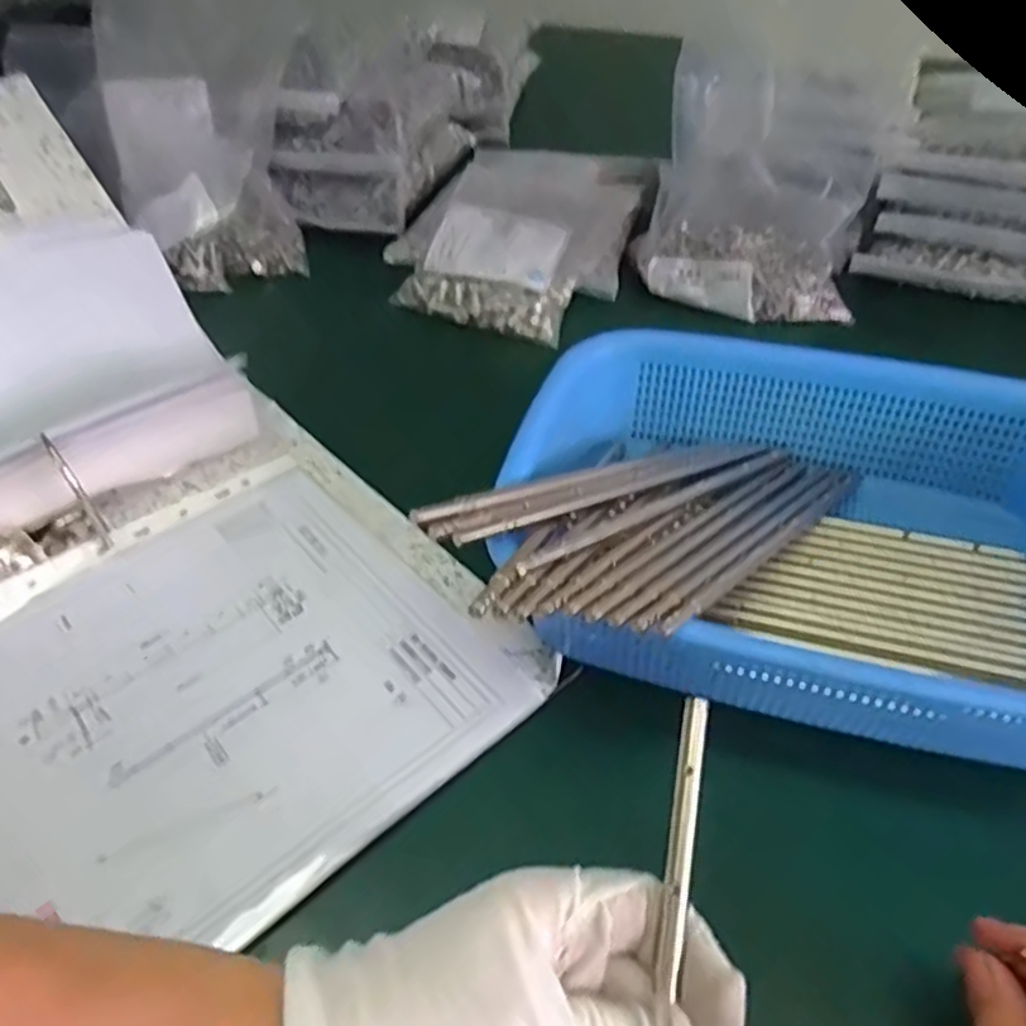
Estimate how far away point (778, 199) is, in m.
0.511
